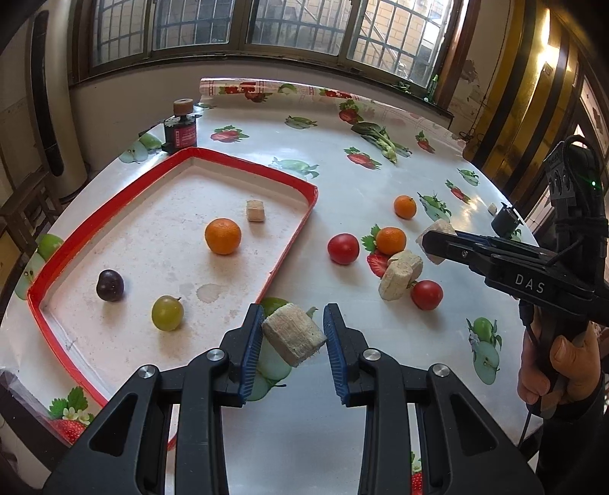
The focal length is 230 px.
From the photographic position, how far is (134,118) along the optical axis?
1.175 m

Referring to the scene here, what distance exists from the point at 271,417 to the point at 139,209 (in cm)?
26.4

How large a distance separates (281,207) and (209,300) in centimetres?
14.5

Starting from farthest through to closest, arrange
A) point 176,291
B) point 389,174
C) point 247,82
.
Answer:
1. point 247,82
2. point 389,174
3. point 176,291

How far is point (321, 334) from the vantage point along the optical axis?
10.8 cm

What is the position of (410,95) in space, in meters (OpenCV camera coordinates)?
(0.696, -0.909, 1.032)

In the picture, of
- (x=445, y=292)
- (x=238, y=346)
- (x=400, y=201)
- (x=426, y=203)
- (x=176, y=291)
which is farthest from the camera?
(x=426, y=203)

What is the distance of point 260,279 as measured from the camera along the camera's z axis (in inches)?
8.40

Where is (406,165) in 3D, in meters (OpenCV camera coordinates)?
(0.261, -0.194, 0.468)

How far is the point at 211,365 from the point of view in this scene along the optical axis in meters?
0.070

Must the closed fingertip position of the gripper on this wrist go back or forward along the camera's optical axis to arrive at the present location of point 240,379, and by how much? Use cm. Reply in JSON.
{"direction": "back", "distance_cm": 6.1}

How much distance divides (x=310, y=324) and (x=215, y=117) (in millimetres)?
537

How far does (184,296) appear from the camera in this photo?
0.611ft

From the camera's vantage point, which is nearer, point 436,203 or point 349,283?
point 349,283

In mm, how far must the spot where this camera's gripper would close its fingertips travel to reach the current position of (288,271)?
97

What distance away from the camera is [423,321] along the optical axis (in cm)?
21.1

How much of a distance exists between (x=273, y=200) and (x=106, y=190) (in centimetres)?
24.0

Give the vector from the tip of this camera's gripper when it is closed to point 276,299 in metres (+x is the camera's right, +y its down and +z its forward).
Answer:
(-0.015, 0.009, 0.074)

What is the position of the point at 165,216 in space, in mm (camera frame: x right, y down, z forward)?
(-147, -39, 242)

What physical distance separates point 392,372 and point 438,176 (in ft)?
1.870

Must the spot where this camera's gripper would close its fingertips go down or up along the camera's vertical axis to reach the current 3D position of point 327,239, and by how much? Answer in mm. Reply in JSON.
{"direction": "up", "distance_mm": 47}

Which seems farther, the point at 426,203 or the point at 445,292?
the point at 426,203

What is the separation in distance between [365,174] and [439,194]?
0.601 ft

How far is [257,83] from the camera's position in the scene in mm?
463

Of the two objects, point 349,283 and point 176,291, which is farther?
point 349,283

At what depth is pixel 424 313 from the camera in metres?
0.218

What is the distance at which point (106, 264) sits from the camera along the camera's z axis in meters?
0.184
